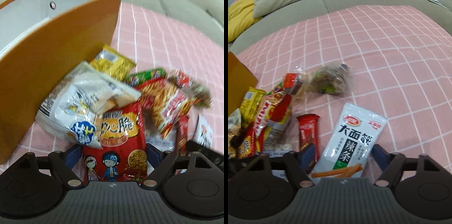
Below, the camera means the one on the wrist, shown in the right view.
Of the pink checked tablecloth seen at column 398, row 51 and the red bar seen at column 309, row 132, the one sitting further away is the pink checked tablecloth.
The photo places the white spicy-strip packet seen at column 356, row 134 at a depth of 16.4 cm.
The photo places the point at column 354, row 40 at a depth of 24.8 cm.
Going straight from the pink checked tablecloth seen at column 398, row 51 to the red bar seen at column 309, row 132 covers 21.6 cm.
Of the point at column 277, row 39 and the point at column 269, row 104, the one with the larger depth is the point at column 277, row 39.
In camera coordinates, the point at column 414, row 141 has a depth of 14.7 cm.
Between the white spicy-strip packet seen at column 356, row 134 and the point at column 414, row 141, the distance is 7.9 cm.
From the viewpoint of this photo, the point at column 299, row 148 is 16.3 cm away.
